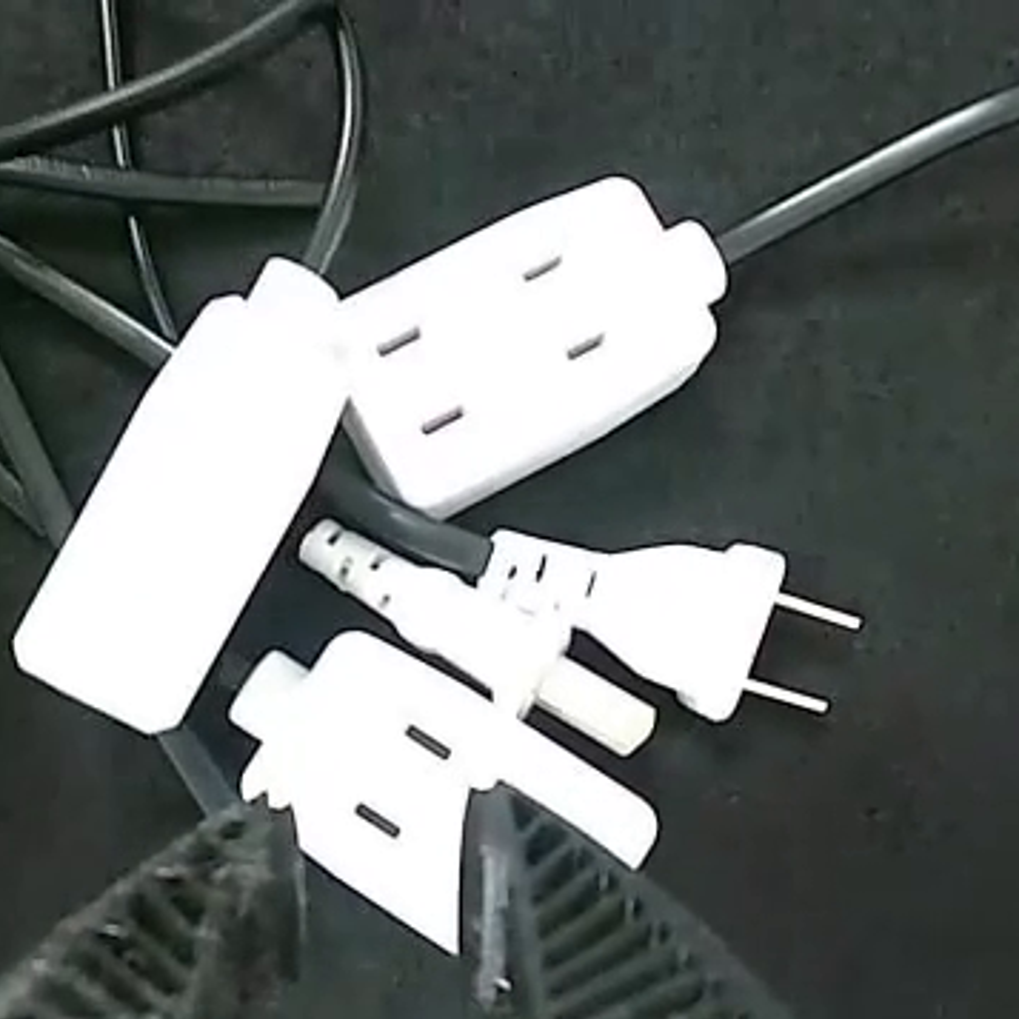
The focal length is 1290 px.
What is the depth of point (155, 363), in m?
0.18
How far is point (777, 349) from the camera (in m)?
0.19
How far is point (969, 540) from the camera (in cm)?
18.8
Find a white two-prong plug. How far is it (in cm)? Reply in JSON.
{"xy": [657, 615], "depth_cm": 17.1}
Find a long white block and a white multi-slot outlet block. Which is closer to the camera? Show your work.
Long white block: at (181, 486), depth ≈ 14.6 cm
White multi-slot outlet block: at (526, 343), depth ≈ 17.0 cm
Depths: 14.6 < 17.0
Closer: long white block
